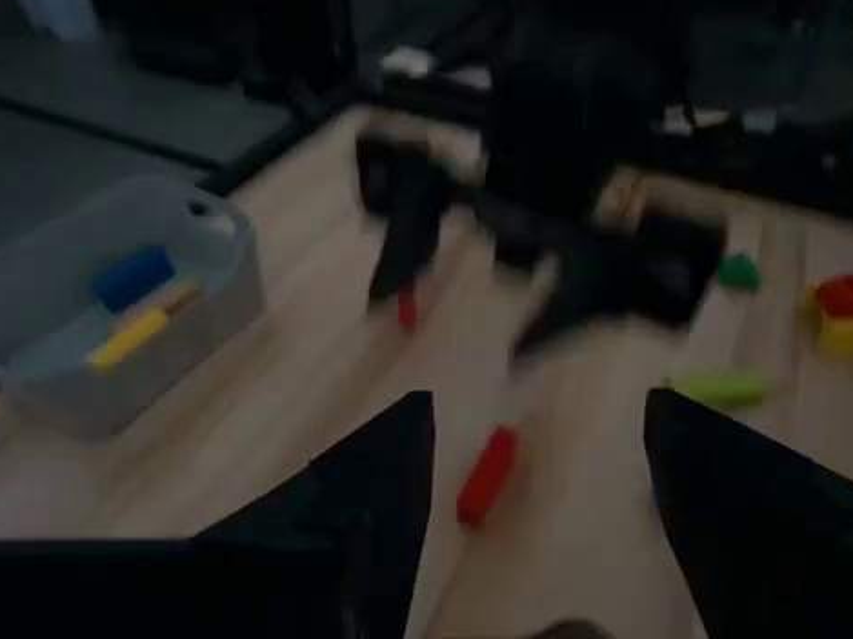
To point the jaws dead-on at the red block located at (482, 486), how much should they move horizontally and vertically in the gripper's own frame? Move 1.5cm to the left and 16.9cm down.
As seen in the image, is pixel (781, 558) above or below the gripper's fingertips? In the image, pixel (781, 558) is below the gripper's fingertips.
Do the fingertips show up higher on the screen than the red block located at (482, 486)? Yes.
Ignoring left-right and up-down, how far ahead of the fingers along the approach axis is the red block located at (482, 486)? That'd be 21.3cm.
